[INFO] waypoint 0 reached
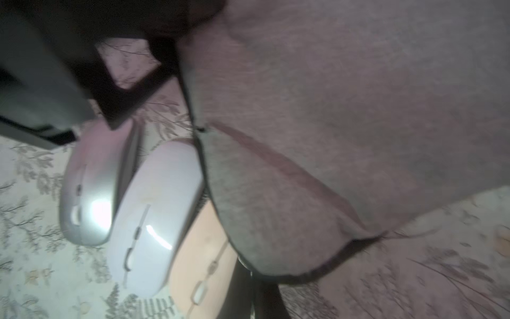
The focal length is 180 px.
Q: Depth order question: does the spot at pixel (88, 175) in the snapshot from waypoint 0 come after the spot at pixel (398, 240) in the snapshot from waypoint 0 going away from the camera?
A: Yes.
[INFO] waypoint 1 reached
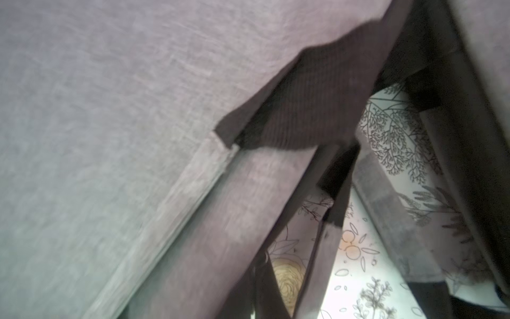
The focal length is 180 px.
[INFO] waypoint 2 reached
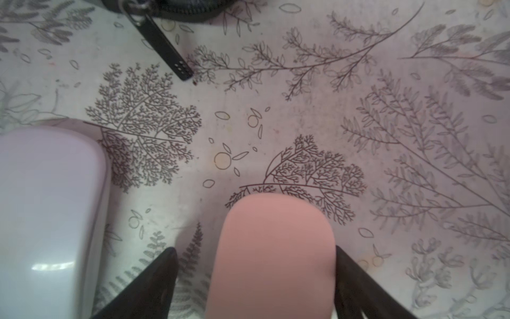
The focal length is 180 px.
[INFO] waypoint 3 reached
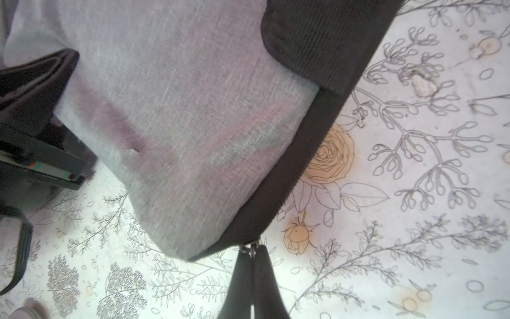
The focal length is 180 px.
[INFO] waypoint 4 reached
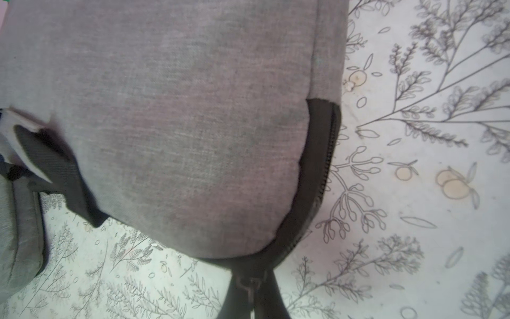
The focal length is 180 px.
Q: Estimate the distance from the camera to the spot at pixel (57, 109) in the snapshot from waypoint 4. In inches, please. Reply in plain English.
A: Looks like 4.7in.
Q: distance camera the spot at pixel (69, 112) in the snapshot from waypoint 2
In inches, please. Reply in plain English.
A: Close to 3.8in.
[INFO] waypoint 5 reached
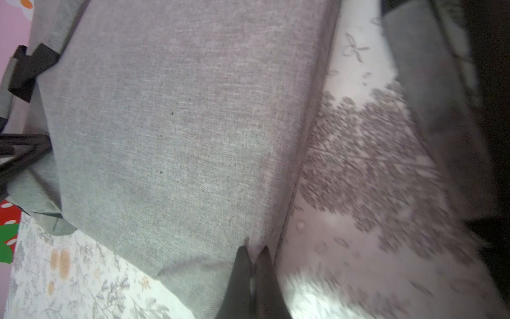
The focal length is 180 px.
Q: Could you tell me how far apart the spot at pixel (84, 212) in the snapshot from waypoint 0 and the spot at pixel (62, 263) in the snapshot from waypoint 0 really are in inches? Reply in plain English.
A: Estimated: 2.3in.
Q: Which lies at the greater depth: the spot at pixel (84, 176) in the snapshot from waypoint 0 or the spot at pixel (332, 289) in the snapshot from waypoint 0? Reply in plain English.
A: The spot at pixel (84, 176) in the snapshot from waypoint 0 is further.
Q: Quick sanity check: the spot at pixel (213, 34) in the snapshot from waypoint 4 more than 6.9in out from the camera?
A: No.
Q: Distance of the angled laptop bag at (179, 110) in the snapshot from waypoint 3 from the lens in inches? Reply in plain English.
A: Approximately 4.3in.
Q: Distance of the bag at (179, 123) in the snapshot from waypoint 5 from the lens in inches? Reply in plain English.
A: Estimated at 4.4in.
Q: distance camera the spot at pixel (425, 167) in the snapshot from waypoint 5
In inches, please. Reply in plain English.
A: Around 3.6in.
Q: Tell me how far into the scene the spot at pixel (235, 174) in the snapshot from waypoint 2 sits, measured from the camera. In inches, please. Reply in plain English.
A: Close to 3.9in.
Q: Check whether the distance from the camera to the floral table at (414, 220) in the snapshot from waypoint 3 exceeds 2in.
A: Yes.
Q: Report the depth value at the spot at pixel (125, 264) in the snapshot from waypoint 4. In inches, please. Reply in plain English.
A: Roughly 6.8in.
